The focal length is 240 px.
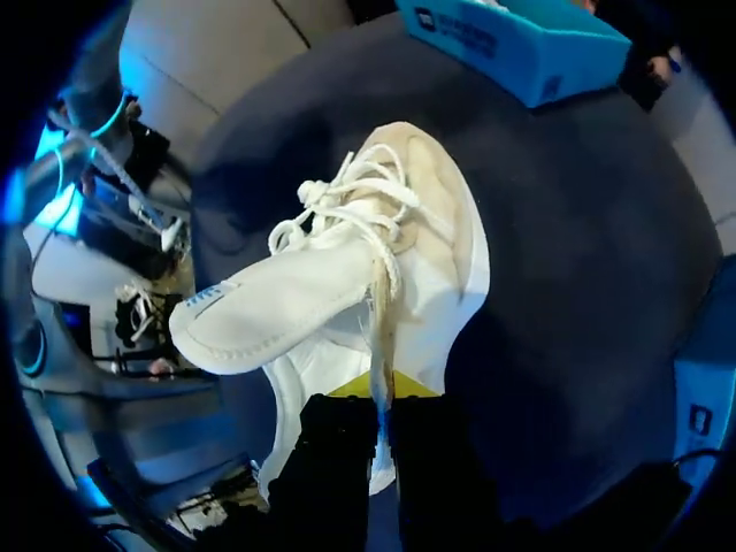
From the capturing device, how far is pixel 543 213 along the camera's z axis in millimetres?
217

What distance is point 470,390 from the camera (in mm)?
219

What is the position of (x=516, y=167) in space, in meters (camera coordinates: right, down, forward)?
(0.157, -0.137, 0.231)

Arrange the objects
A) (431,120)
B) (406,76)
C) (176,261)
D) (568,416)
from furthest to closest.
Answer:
(176,261) > (406,76) > (431,120) > (568,416)

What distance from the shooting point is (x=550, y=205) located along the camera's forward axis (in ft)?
0.705

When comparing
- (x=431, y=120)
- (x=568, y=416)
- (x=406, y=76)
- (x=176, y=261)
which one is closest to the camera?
(x=568, y=416)

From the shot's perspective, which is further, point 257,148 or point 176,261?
point 176,261

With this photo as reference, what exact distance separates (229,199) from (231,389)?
13.48 inches

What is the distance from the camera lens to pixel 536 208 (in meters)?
0.220

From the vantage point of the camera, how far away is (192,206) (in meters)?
0.428

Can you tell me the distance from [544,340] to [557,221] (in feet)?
0.428

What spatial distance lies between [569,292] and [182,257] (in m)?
2.551

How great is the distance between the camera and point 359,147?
29.7 centimetres

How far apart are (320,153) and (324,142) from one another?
23mm

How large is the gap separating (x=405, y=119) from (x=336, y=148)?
10.9cm

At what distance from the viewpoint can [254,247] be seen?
0.328m

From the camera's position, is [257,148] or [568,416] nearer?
[568,416]

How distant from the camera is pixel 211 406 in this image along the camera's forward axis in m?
0.491

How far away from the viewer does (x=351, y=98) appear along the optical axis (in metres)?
0.322

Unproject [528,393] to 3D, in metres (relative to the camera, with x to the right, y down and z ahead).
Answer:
(0.150, 0.115, 0.199)

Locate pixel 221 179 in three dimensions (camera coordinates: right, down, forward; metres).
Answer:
(-0.349, -0.221, 0.400)

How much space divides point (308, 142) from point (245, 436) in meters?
0.499

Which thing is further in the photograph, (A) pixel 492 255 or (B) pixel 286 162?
(B) pixel 286 162
